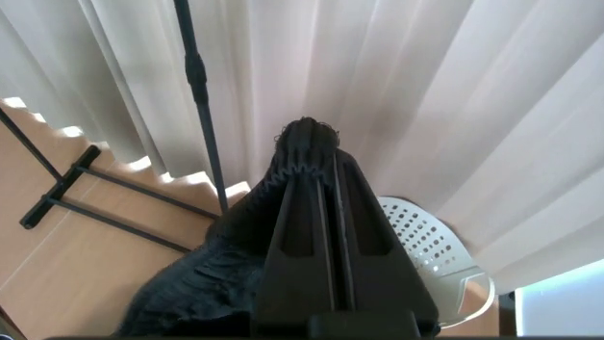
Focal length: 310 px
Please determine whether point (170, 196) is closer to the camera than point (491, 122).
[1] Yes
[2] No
2
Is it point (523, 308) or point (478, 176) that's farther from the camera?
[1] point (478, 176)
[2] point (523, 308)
2
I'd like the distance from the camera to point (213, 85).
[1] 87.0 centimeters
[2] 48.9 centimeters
1
